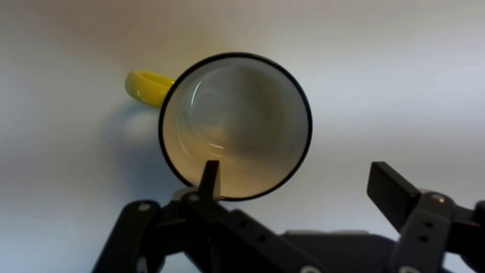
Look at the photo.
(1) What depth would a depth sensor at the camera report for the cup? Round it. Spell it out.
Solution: Twenty-six centimetres
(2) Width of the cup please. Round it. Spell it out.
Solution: Ten centimetres
